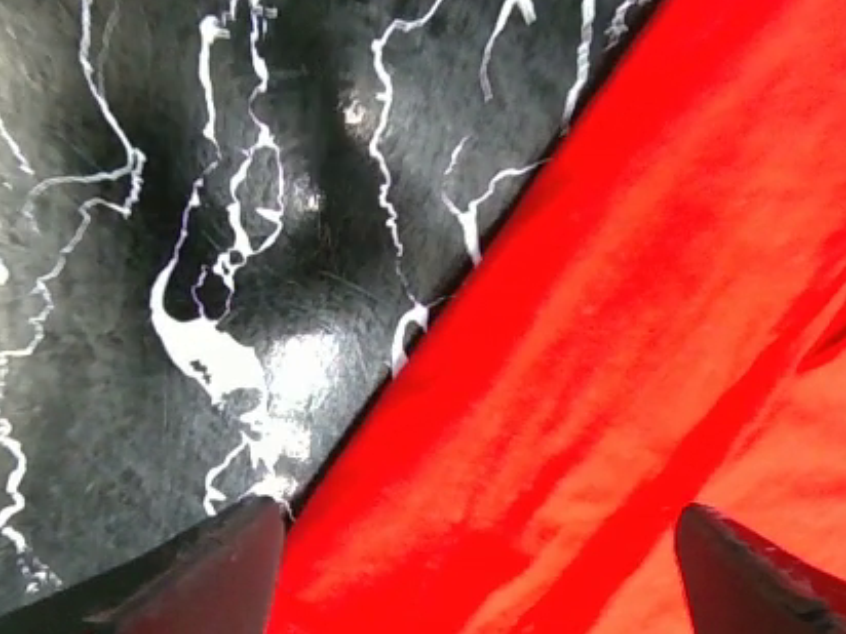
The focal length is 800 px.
1. Quick one: lateral offset from the jaws to the red cloth at (816, 284), in centimeters? Roughly is fine. Positive means right.
9
2. Camera distance of the red cloth at (816, 284), in centimeters? Roughly is fine.
22
